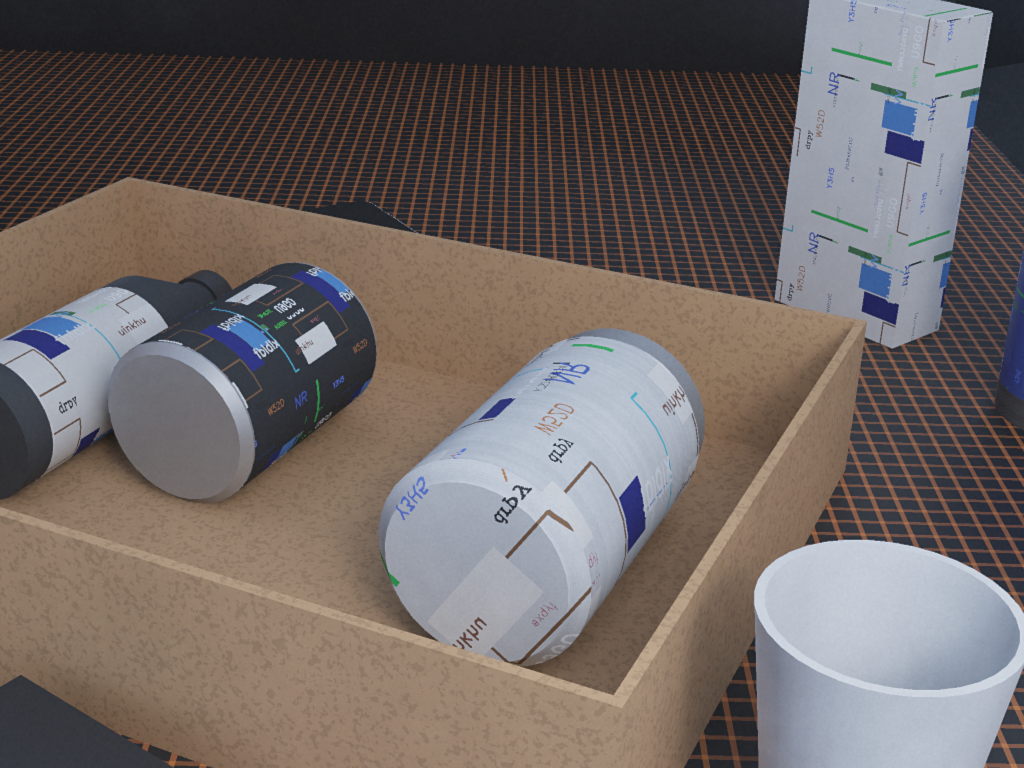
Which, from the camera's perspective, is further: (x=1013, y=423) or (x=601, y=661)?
(x=1013, y=423)

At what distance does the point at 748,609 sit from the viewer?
541 mm

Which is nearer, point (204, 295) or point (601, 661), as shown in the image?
point (601, 661)

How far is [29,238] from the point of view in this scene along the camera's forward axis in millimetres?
731

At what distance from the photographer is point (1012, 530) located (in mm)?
640

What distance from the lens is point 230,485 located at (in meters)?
0.616

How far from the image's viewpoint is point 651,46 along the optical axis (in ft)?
4.385

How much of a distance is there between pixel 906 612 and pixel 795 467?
0.396ft

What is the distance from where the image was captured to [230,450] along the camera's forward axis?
1.992ft

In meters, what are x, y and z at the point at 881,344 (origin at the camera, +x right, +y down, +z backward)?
(0.203, -0.022, -0.812)

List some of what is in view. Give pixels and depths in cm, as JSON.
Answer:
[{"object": "can", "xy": [241, 381], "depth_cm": 60.3}, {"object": "jar", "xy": [543, 496], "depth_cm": 49.8}]

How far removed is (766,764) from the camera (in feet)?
1.418

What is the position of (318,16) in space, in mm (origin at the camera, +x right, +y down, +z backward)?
(-173, -329, -1327)

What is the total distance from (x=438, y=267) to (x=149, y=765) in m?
0.333

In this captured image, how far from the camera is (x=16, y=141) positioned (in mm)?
1096

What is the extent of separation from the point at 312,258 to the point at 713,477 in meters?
0.240

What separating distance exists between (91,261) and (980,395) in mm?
467

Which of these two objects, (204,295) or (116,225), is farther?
(116,225)
